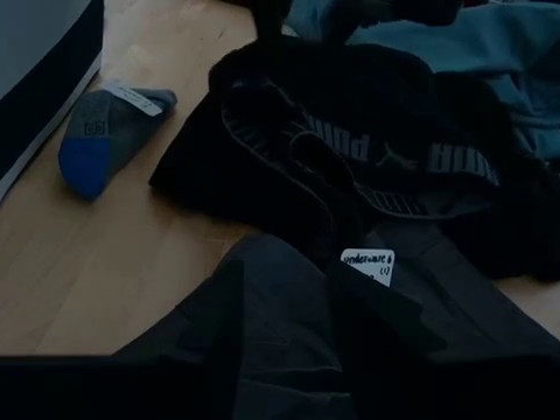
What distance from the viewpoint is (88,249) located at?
252mm

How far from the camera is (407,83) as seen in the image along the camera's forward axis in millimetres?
310

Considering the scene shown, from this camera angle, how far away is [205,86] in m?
0.42

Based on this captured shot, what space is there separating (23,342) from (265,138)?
0.21 metres

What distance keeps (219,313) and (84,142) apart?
0.24 meters

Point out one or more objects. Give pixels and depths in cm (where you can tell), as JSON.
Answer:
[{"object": "handwritten tag", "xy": [366, 265]}, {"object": "black waistband", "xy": [389, 158], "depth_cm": 30.9}, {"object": "blue-toed sock", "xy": [105, 133], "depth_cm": 27.6}]

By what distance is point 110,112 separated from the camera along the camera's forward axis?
0.28 meters

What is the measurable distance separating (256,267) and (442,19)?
199 mm

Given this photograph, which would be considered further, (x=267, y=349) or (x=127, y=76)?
(x=127, y=76)

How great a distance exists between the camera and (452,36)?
394 millimetres

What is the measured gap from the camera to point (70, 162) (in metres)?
0.26

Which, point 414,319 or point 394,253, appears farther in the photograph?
point 394,253

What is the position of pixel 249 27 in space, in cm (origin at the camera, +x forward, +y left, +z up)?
(54.5, 4.5, 26.4)

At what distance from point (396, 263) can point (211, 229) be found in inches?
5.70

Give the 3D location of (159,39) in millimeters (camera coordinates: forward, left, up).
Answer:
(462, 151, 213)

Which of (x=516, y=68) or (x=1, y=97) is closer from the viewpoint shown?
(x=1, y=97)

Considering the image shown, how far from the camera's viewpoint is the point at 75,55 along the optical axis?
0.994 ft

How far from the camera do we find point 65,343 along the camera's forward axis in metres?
0.21
